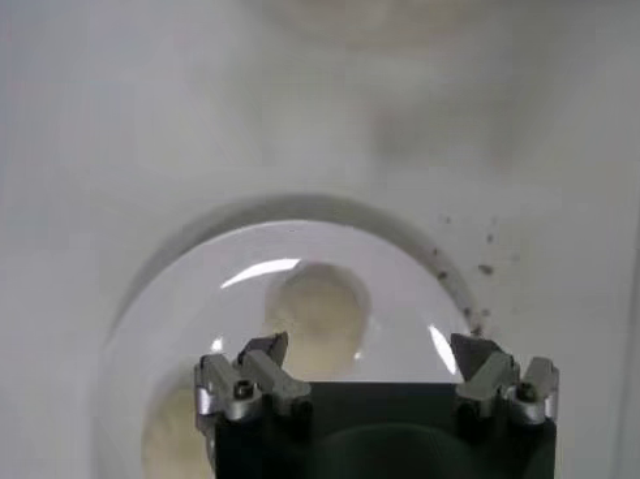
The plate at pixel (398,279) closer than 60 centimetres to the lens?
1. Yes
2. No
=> 1
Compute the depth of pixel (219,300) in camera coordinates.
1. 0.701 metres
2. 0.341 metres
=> 2
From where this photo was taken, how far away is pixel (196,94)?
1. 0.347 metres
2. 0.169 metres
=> 1
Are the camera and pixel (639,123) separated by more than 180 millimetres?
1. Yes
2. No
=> 1
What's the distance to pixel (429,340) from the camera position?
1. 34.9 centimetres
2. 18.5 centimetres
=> 1
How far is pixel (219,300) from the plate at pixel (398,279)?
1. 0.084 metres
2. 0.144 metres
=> 2
